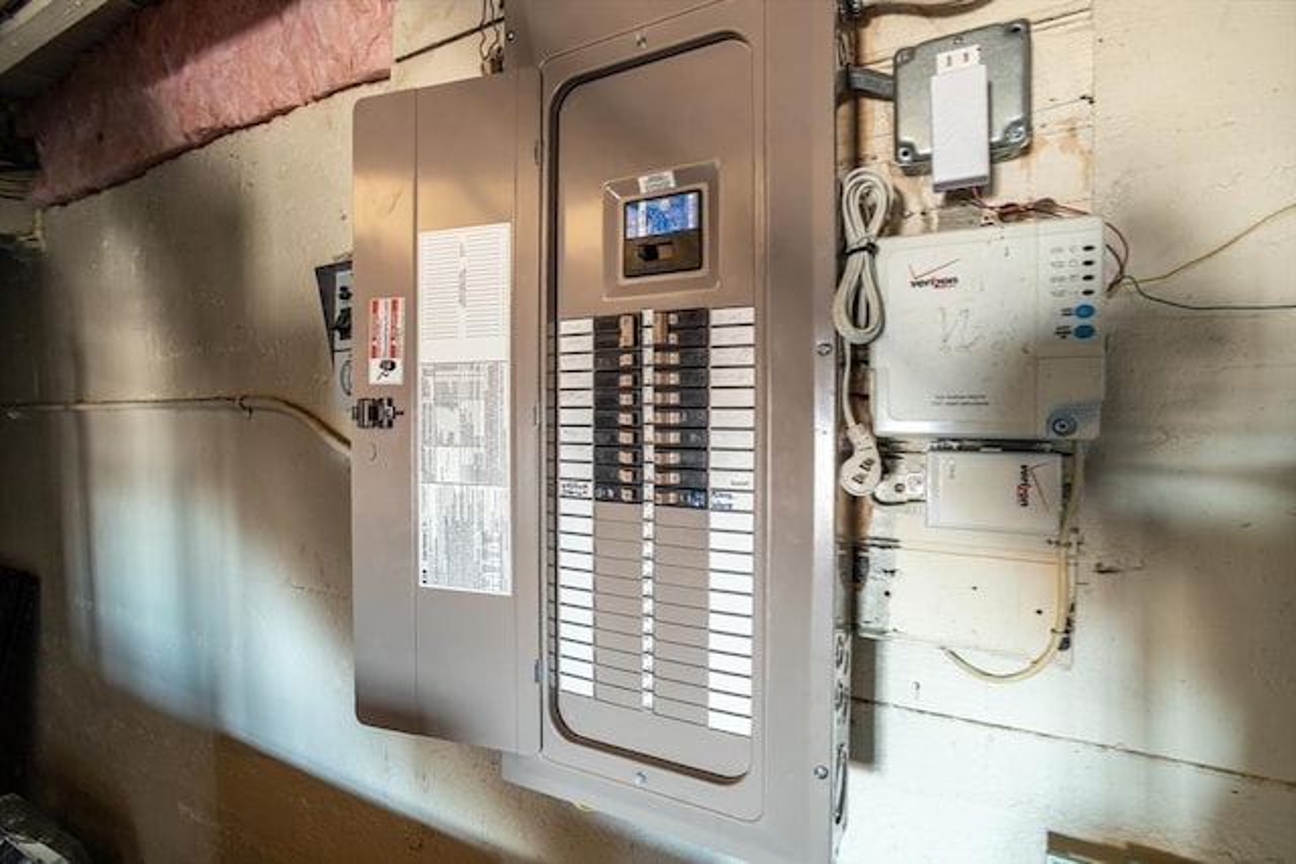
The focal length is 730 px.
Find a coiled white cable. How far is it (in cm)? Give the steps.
Pixel: (861, 310)
Edges: (857, 496), (865, 168)
Size in the image = sqrt((865 - 857)^2 + (496 - 168)^2) = 328 px
Physical size ≈ 34.8 cm
Distance = focal length * physical size / size in the image = 730 * 34.8 / 328 = 77.5 cm
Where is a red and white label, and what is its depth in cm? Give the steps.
Pixel: (387, 340)
Edges: (385, 383), (387, 298)
Size in the image = sqrt((387 - 385)^2 + (383 - 298)^2) = 85 px
Physical size ≈ 11.7 cm
Distance = focal length * physical size / size in the image = 730 * 11.7 / 85 = 100.5 cm
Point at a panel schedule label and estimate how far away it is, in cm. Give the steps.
Pixel: (464, 409)
Edges: (464, 587), (468, 227)
Size in the image = sqrt((468 - 464)^2 + (587 - 227)^2) = 360 px
Physical size ≈ 47.4 cm
Distance = focal length * physical size / size in the image = 730 * 47.4 / 360 = 96.1 cm
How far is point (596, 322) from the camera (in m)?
0.883
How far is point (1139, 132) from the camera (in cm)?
74.0
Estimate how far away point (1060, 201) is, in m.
0.768
